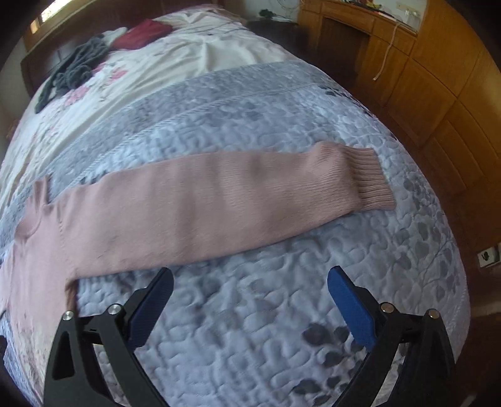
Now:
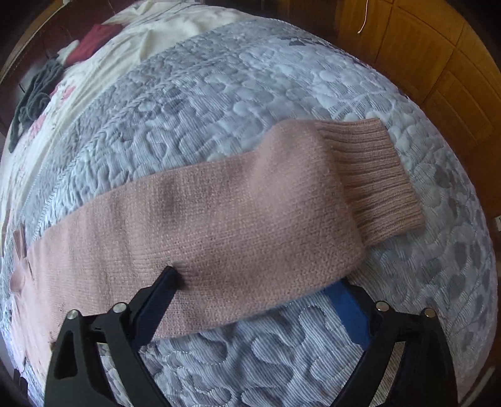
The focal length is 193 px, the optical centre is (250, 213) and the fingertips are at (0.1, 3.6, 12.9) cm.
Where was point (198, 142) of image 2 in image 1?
[273, 141]
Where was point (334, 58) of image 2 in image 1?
[352, 108]
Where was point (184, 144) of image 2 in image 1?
[264, 140]
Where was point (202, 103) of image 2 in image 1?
[273, 119]
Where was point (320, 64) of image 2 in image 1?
[343, 111]
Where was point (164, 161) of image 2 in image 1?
[250, 146]
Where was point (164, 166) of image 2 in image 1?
[250, 148]
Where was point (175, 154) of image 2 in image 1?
[258, 144]
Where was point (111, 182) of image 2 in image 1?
[202, 149]
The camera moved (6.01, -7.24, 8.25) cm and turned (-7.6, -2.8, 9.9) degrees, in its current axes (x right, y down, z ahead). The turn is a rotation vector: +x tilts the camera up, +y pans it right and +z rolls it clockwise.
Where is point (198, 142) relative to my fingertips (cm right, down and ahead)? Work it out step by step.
In image 1: (273, 141)
Lens distortion: too large to triangulate
Depth ≈ 13.7 cm
Right of the camera ≈ -4.0 cm
Down from the camera ≈ -5.5 cm
From the fingertips = (right, down, depth) − fingertips = (-4.0, -5.5, 13.7) − (0.1, 3.6, 12.9) = (-4.1, -9.1, 0.8) cm
Between the fingers? no
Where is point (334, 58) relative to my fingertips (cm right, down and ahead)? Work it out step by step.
In image 1: (352, 108)
Lens distortion: too large to triangulate
Depth ≈ 14.4 cm
Right of the camera ≈ 9.2 cm
Down from the camera ≈ -17.1 cm
From the fingertips = (right, down, depth) − fingertips = (9.2, -17.1, 14.4) − (0.1, 3.6, 12.9) = (9.1, -20.7, 1.5) cm
Between the fingers? no
